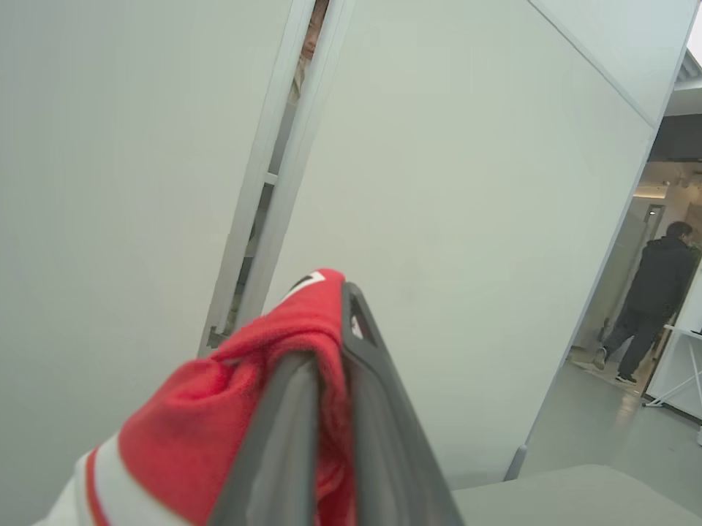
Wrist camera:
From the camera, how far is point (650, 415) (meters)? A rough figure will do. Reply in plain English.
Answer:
Point (650, 415) sits about 2.24 m away.
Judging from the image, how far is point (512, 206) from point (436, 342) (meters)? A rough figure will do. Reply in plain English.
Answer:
About 0.33 m apart.
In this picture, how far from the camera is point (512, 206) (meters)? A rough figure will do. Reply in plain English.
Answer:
Depth: 0.79 m.
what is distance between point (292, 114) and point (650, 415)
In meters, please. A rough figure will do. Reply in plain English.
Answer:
Best guess: 2.82 m.
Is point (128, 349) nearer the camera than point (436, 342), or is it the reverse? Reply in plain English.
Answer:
Closer: point (128, 349)
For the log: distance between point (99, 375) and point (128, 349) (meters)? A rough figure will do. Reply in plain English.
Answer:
I get 0.05 m.
